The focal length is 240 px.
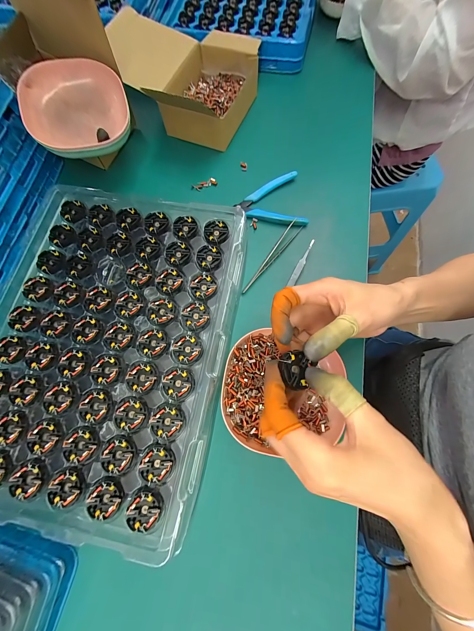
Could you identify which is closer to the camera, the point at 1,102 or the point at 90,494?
the point at 90,494

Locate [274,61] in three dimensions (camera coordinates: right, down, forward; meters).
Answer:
(0.068, -0.465, 0.446)

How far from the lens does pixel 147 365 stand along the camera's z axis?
264mm

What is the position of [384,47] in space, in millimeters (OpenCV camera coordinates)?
(254, -462, 421)

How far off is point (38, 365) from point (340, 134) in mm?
675

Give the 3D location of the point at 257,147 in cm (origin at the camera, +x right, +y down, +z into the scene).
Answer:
(4.7, -38.4, 55.6)

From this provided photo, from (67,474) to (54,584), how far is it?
101 mm

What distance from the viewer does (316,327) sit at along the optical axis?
0.822ft

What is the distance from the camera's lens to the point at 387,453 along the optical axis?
0.153 m

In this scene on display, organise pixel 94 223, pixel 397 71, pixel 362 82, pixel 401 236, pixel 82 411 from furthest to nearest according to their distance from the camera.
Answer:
pixel 401 236 → pixel 362 82 → pixel 397 71 → pixel 94 223 → pixel 82 411

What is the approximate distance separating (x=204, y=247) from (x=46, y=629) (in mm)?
411

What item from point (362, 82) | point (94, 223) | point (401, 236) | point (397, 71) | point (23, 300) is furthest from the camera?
point (401, 236)

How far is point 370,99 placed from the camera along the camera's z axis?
1.589 feet

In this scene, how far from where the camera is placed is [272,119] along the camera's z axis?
51.8 centimetres

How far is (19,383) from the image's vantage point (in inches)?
10.32

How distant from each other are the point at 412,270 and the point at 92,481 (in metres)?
1.353

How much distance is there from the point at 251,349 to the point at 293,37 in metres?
0.554

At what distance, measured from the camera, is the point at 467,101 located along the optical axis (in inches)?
18.03

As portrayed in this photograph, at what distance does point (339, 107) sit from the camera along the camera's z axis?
498 millimetres

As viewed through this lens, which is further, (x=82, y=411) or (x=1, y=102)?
(x=1, y=102)

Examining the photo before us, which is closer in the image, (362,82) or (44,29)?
(44,29)

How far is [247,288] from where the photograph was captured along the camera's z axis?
1.080 ft

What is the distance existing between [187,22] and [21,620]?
874mm
